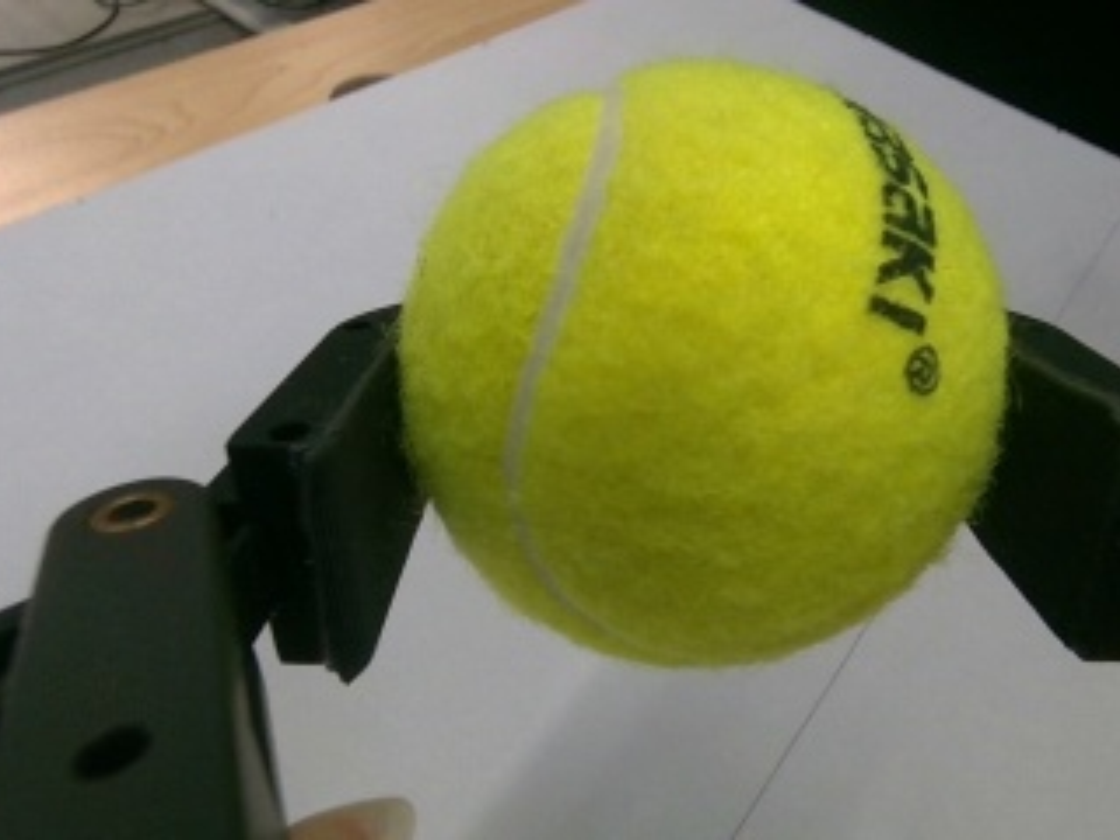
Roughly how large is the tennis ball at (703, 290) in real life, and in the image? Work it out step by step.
Physical size ≈ 6.2 cm
Endpoints: (703, 61), (703, 663)
Size in pixels = 663 - 61 = 602 px
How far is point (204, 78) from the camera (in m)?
0.37
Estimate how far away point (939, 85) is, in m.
0.44
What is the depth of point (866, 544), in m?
0.07
